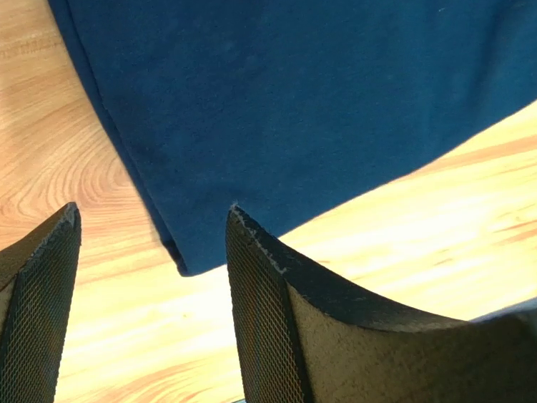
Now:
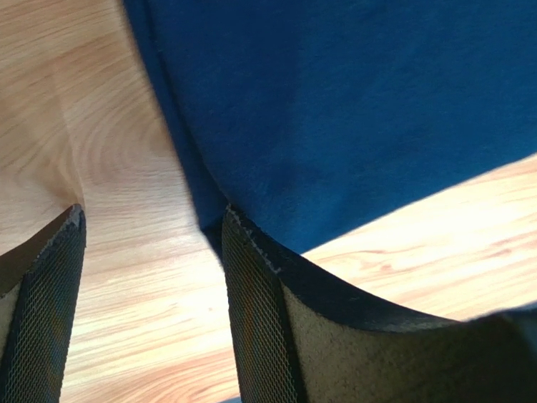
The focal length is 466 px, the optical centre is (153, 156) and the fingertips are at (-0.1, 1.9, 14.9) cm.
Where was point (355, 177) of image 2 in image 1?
[273, 193]
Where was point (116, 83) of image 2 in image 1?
[83, 134]
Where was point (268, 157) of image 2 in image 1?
[195, 180]
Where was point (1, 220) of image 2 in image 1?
[9, 239]
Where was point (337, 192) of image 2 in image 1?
[261, 206]
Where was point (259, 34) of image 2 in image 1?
[183, 93]
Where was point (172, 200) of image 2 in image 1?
[137, 220]
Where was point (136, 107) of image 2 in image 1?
[100, 151]
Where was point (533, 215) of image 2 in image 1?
[465, 225]
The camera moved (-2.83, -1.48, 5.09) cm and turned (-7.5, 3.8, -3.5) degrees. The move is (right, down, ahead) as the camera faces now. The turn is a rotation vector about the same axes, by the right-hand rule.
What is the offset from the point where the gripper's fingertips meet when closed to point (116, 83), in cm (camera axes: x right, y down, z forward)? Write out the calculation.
Same point in image 1: (83, 134)
Lens distortion: small
Without the rotation = (83, 134) rotated by (7.5, -3.8, 3.5) degrees = (53, 66)
Disparity in x = 53 − 116 = -63 px
Pixels from centre = 53 − 153 = -100 px
Depth = (focal length × move right − pixels from centre × move ahead) / disparity = (466 × (-2.83) − (-100) × 5.09) / (-63) = (-1318.78 − (-509)) / (-63) = -809.78 / (-63) = 12.9 cm
Right of the camera = (x − centre x) × depth / focal length = (116 − 153) × 12.9 / 466 = -1.0 cm
Down from the camera = (y − centre y) × depth / focal length = (83 − 156) × 12.9 / 466 = -2.0 cm
Offset = (right, down, depth) − fingertips = (-1.0, -2.0, 12.9) − (-0.1, 1.9, 14.9) = (-0.9, -3.9, -2.0) cm
Would the fingertips close on that exact spot? no
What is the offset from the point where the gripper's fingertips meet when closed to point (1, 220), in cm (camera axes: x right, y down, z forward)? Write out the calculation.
Same point in image 1: (9, 239)
Lens distortion: small
Without the rotation = (9, 239) rotated by (7.5, -3.8, 3.5) degrees = (-26, 168)
Disparity in y = 168 − 220 = -52 px
Pixels from centre = 168 − 156 = 12 px
Depth = (focal length × move down − pixels from centre × move ahead) / disparity = (466 × (-1.48) − 12 × 5.09) / (-52) = (-689.68 − 61.08) / (-52) = -750.76 / (-52) = 14.4 cm
Right of the camera = (x − centre x) × depth / focal length = (1 − 153) × 14.4 / 466 = -4.7 cm
Down from the camera = (y − centre y) × depth / focal length = (220 − 156) × 14.4 / 466 = 2.0 cm
Offset = (right, down, depth) − fingertips = (-4.7, 2.0, 14.4) − (-0.1, 1.9, 14.9) = (-4.6, 0.1, -0.5) cm
Would the fingertips close on that exact spot? maybe
